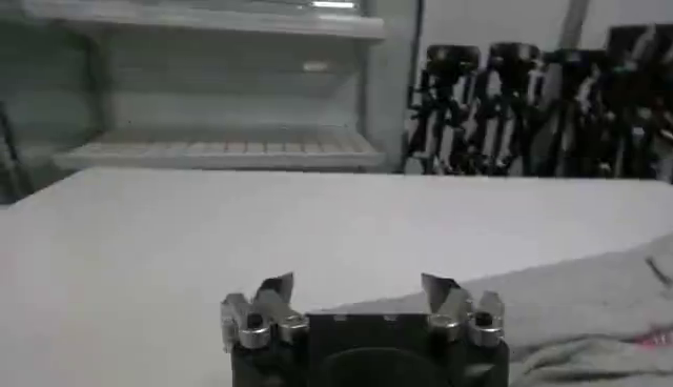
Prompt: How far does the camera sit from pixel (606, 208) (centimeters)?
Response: 59.1 cm

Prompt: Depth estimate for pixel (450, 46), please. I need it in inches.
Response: 43.4 in

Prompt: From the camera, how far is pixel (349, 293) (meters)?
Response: 0.348 m

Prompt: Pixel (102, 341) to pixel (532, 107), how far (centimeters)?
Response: 158.2 cm

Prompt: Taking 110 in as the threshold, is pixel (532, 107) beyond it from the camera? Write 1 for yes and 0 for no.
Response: 0

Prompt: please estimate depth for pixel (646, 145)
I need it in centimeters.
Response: 126.1 cm

